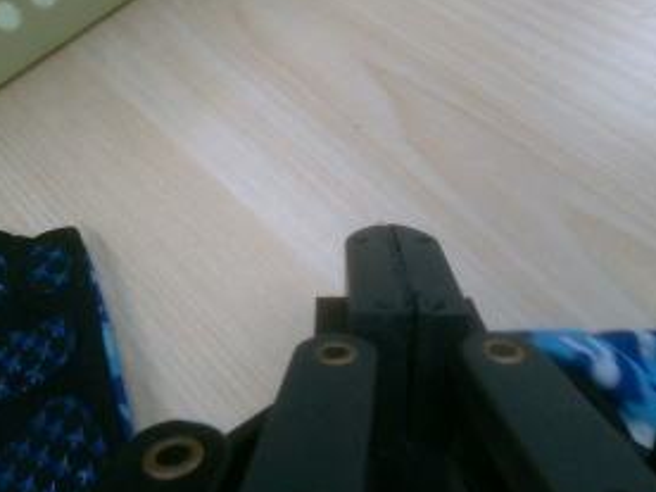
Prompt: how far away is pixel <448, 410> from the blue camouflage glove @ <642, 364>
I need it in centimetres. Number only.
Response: 7.1

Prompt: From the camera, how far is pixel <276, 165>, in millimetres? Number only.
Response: 170

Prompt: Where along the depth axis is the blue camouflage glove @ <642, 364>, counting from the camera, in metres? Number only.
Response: 0.121

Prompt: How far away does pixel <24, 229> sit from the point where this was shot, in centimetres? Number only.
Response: 16.7

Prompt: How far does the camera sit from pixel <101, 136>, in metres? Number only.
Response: 0.181

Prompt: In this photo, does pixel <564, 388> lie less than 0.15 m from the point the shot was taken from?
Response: yes

